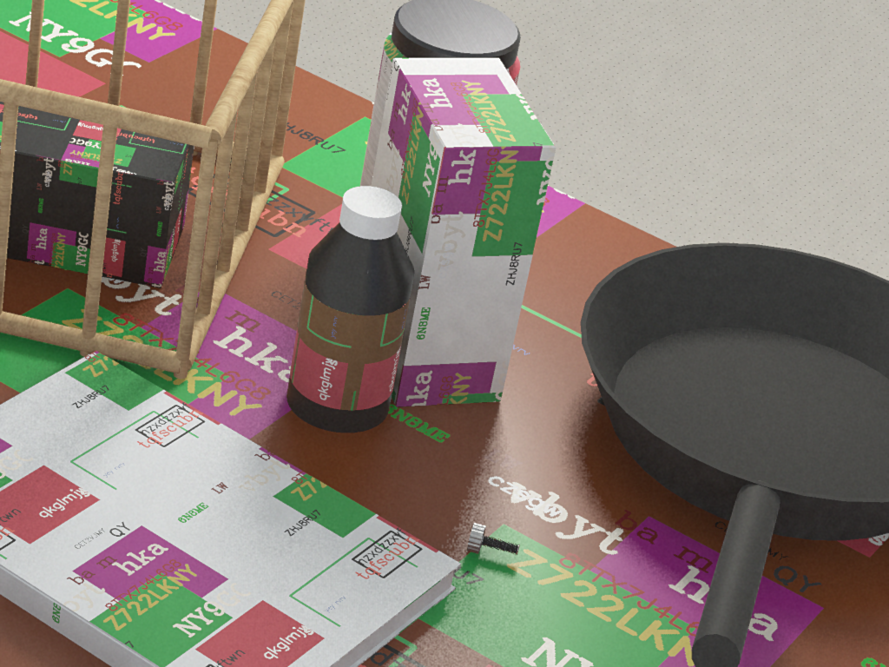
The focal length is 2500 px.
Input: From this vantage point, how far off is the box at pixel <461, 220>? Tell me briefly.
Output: The camera sees the box at pixel <461, 220> at a depth of 128 cm.
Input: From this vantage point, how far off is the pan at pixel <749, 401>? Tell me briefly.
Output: The camera sees the pan at pixel <749, 401> at a depth of 139 cm.
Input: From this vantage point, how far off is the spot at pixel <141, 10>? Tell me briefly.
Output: The camera sees the spot at pixel <141, 10> at a depth of 167 cm.
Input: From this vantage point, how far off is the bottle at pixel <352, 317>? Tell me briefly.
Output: The camera sees the bottle at pixel <352, 317> at a depth of 127 cm.
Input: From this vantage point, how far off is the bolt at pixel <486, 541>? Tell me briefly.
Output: The camera sees the bolt at pixel <486, 541> at a depth of 124 cm.
